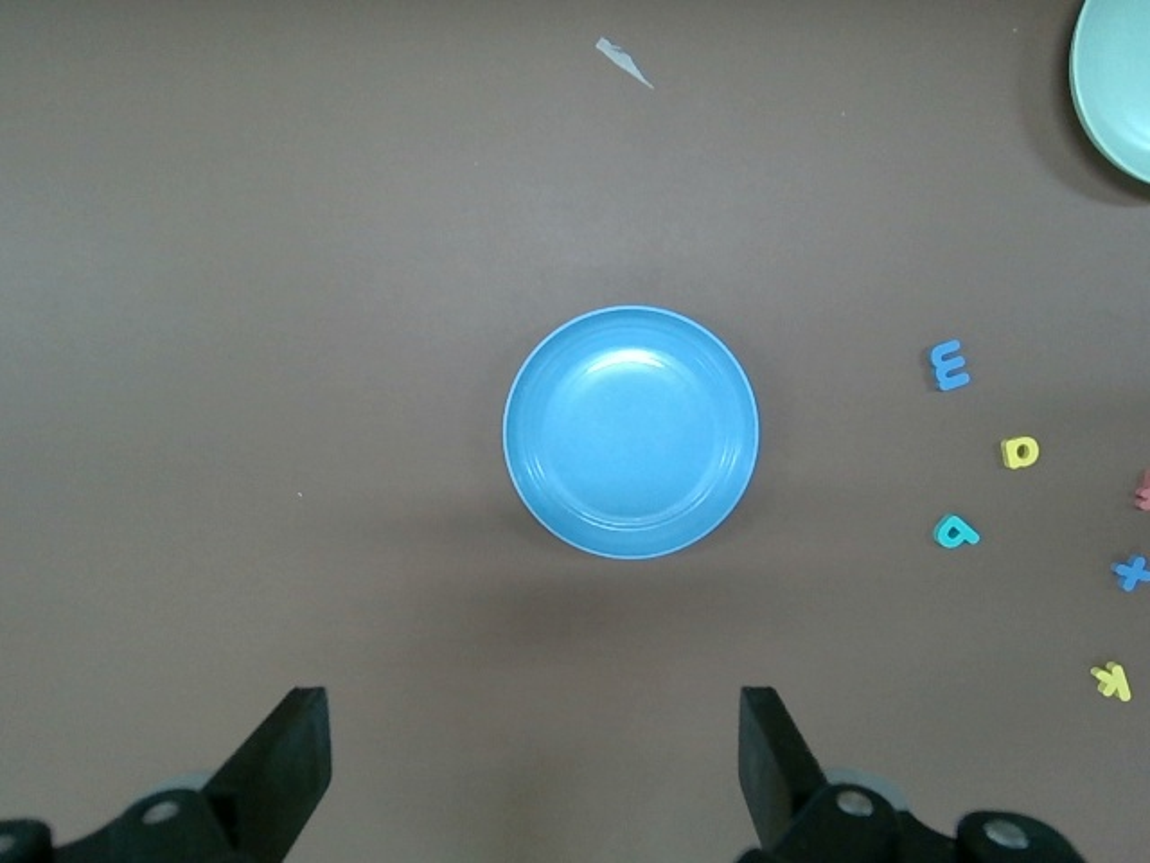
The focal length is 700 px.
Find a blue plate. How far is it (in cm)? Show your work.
Pixel: (629, 418)
Endpoints: (504, 432), (757, 432)
Size in pixels = 757 − 504 = 253 px
Real size ≈ 19.7 cm
Distance = focal length × real size ÷ size in pixels = 700 × 19.7 ÷ 253 = 54.5 cm
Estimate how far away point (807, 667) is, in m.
0.59
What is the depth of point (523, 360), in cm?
56.0
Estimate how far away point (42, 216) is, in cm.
55.4
